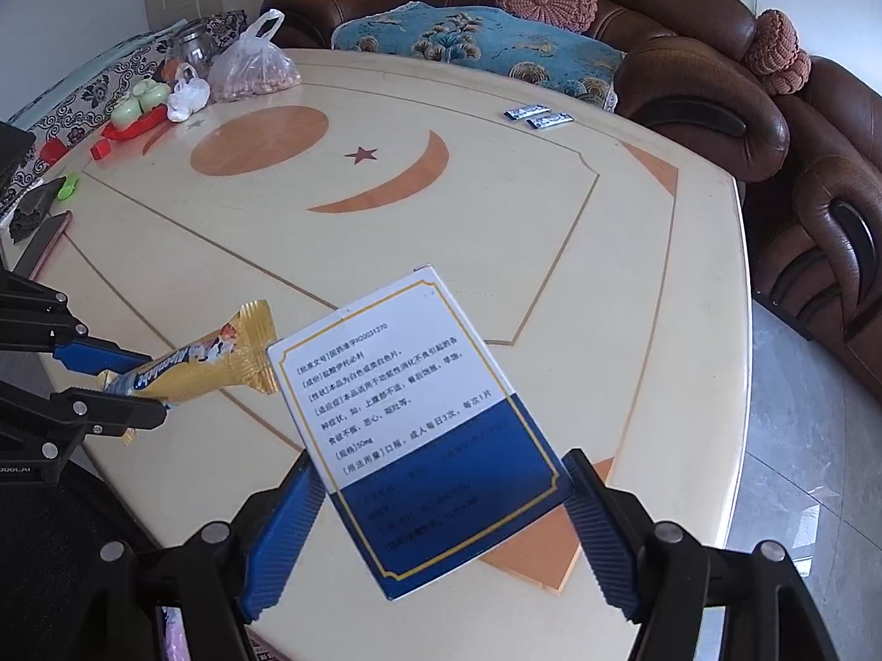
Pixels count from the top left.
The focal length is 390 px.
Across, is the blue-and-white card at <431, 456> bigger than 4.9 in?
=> No
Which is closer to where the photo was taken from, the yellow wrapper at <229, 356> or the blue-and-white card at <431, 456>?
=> The blue-and-white card
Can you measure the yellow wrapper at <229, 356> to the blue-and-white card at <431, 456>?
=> 4.4 in
